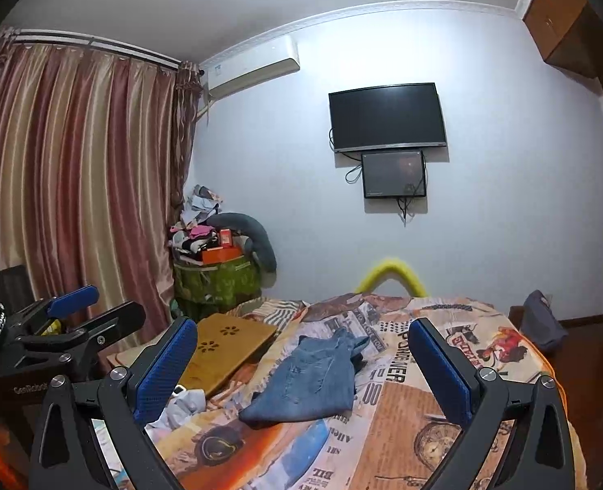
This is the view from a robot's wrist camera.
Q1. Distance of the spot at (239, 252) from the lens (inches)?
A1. 68.9in

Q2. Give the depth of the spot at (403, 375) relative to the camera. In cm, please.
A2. 46.0cm

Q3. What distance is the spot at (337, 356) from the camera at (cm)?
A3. 50.9cm

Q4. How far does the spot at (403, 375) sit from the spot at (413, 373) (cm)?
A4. 2.7cm

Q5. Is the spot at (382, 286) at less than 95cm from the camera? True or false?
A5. False

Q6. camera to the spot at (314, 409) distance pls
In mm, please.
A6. 380mm

